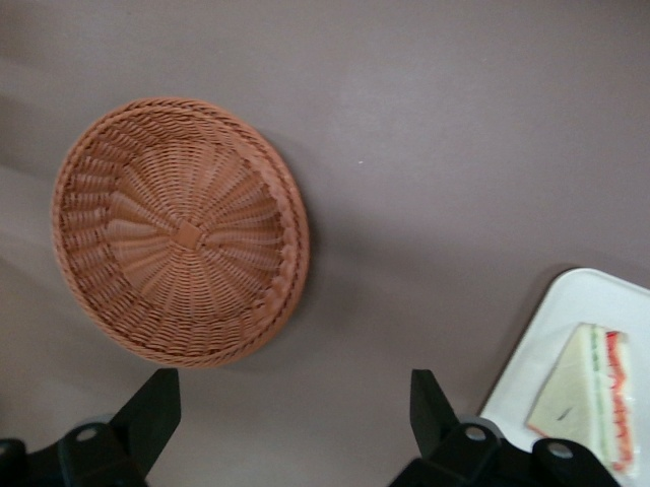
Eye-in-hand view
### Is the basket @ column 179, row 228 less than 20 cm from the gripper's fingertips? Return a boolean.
false

